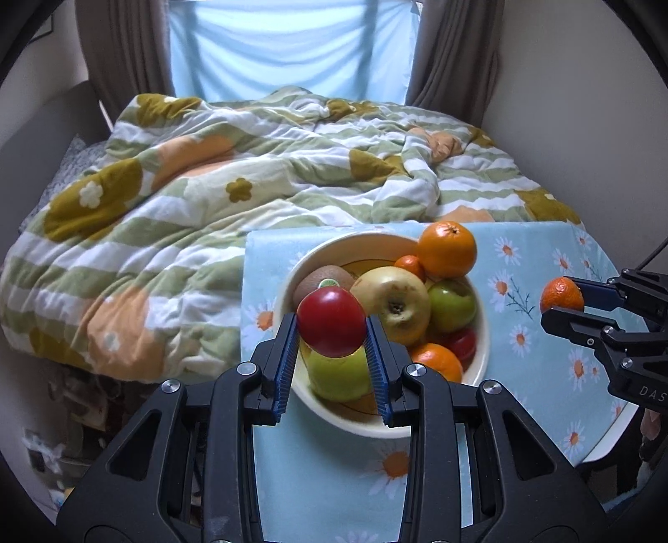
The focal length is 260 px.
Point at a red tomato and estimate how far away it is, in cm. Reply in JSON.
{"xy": [330, 315], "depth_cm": 10.4}
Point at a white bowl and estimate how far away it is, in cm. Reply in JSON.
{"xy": [353, 417], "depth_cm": 16.9}
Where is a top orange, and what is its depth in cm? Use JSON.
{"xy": [446, 246], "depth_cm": 20.6}
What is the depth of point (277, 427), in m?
0.175
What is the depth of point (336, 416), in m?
0.158
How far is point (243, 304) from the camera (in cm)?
24.4
